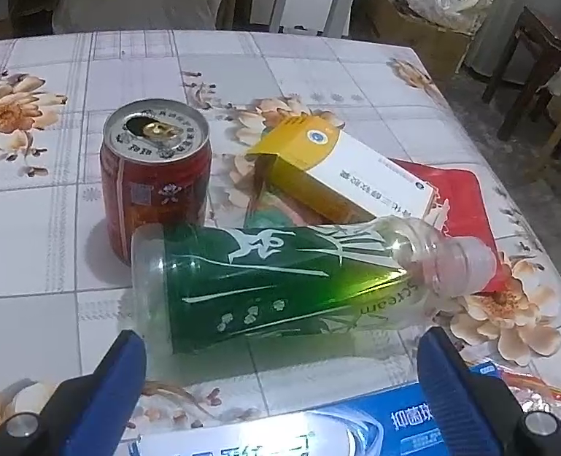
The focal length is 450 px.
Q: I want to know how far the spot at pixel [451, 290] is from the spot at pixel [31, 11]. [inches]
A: ~41.8 in
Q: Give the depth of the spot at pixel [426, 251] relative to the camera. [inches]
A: Its depth is about 9.8 in.
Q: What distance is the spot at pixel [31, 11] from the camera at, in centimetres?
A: It's roughly 85.1 cm from the lens.
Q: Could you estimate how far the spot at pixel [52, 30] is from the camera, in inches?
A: Depth: 37.6 in.
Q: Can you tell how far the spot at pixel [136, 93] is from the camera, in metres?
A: I'd say 0.405 m.
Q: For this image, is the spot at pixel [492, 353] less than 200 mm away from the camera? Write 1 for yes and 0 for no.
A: 0
